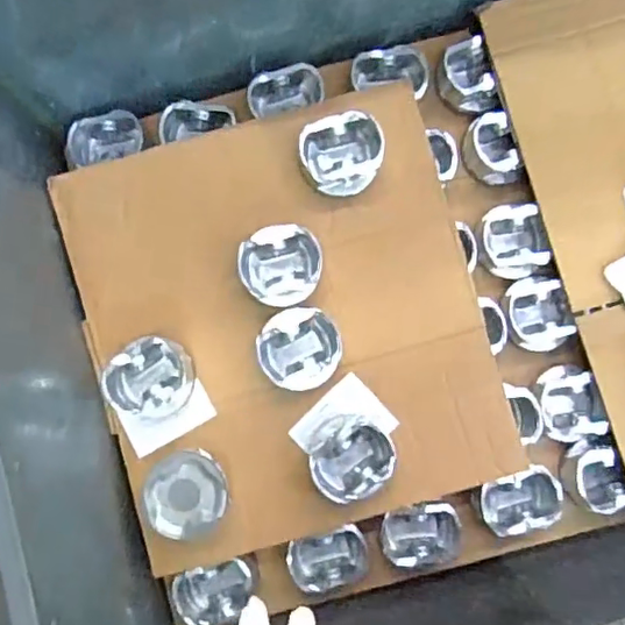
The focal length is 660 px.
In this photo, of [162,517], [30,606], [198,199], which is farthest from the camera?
[198,199]

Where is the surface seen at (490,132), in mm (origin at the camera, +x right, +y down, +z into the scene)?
(221, -224, 833)

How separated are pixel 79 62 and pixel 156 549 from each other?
564mm

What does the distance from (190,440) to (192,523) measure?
0.338 feet

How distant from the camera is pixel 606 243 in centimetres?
82.5

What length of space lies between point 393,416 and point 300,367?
5.22 inches

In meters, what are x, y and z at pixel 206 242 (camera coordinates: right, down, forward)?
(-0.129, -0.085, 0.804)

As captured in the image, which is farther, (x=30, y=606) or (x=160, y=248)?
(x=160, y=248)

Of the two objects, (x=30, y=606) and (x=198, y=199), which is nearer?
(x=30, y=606)

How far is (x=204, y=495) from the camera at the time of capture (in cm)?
73.1

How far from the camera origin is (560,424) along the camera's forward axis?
0.834 meters

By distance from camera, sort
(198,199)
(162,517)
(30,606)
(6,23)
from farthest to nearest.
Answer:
(198,199) > (162,517) > (6,23) > (30,606)

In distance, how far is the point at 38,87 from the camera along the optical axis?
2.503 feet

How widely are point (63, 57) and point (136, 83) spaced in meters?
0.100

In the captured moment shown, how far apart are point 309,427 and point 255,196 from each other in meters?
0.286

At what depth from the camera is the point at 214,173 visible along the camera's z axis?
0.798 metres

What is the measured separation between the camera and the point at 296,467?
0.785 metres

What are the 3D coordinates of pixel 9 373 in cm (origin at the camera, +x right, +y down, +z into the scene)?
(-26.7, 5.4, 57.7)

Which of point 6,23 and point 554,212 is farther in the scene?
point 554,212

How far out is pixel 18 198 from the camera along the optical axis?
0.712m

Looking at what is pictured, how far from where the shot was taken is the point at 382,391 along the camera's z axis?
32.03 inches

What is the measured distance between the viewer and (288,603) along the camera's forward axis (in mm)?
818

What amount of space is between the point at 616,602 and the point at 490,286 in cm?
40.4
